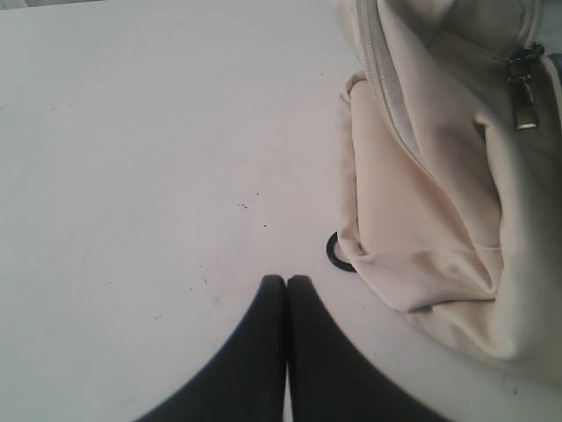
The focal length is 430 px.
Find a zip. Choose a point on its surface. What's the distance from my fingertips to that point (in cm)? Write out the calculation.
Where the fingertips would meet: at (285, 306), depth ≈ 12.0 cm
Zip: at (520, 68), depth ≈ 20.0 cm
Ahead = object depth − fingertip depth = 20.0 − 12.0 = 8.0 cm
Right of the fingertips ≈ 10.8 cm
Down from the fingertips ≈ -8.8 cm
Straight-line distance = √(ahead² + right² + down²) = √(8.0² + 10.8² + (-8.8)²) = 16.1 cm
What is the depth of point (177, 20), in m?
0.577
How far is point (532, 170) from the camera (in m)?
0.185
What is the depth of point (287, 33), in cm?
52.2
